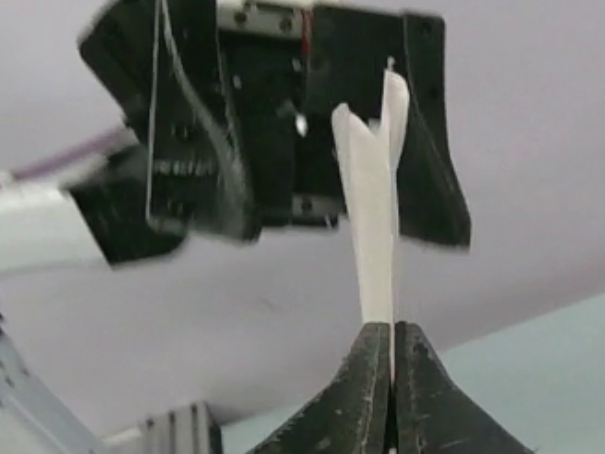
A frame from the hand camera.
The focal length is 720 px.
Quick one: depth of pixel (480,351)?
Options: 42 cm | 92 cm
92 cm
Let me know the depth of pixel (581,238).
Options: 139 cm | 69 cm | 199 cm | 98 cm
98 cm
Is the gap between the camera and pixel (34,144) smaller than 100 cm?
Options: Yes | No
Yes
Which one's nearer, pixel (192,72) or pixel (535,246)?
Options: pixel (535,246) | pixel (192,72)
pixel (192,72)
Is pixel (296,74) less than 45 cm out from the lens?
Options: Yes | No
Yes
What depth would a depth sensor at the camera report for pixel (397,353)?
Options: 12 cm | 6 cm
12 cm
